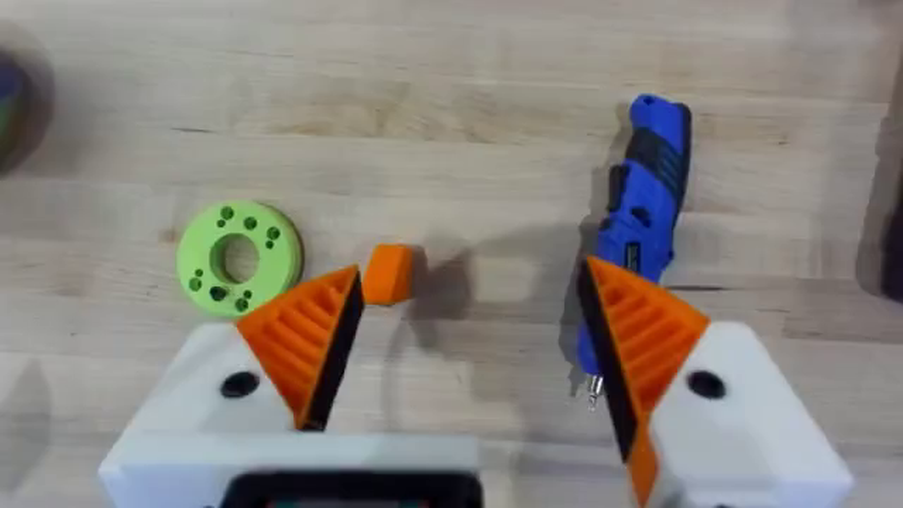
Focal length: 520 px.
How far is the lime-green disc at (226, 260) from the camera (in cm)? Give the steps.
Physical size ≈ 9.2 cm
Edge pixels: (182, 286), (291, 224)
Size in the image = √((291 − 182)² + (286 − 224)²) = 125 px
Depth = focal length × physical size ÷ size in the image = 520 × 9.2 ÷ 125 = 38.3 cm
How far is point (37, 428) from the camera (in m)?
0.40
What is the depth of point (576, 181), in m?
0.40
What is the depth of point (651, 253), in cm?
35.4
